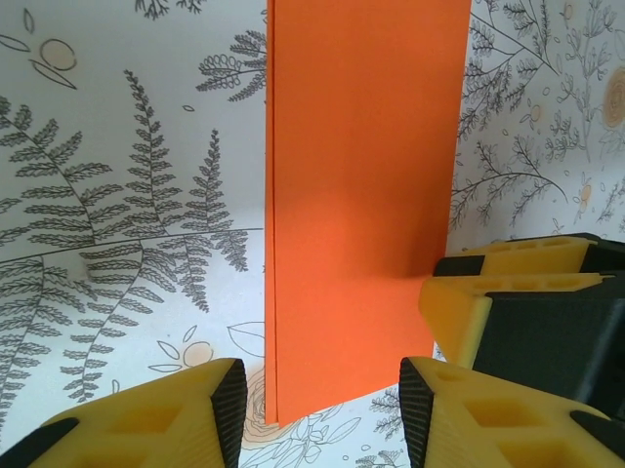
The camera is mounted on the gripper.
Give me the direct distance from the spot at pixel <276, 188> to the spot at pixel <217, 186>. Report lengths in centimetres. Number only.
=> 2.2
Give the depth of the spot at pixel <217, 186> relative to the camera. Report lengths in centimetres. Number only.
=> 12.5
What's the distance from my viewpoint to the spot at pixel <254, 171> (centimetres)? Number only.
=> 13.1
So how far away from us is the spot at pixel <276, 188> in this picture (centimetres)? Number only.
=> 13.7
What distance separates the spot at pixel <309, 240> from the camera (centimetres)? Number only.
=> 14.9
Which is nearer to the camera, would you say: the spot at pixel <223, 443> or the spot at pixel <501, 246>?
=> spot at pixel <223, 443>
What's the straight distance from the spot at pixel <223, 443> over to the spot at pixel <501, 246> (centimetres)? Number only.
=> 15.7
